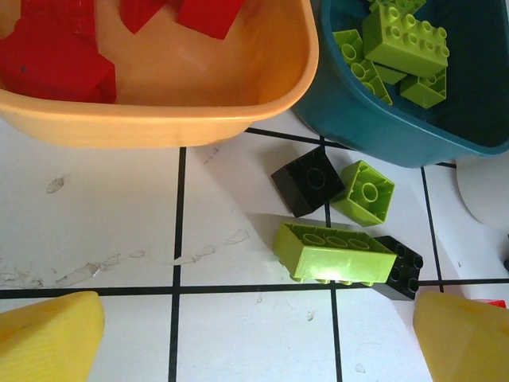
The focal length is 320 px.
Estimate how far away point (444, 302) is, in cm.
8.2
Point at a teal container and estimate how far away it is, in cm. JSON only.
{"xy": [406, 134], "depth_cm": 18.5}
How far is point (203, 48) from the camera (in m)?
0.20
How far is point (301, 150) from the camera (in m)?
0.22
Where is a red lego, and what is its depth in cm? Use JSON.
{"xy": [211, 17], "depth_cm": 19.2}
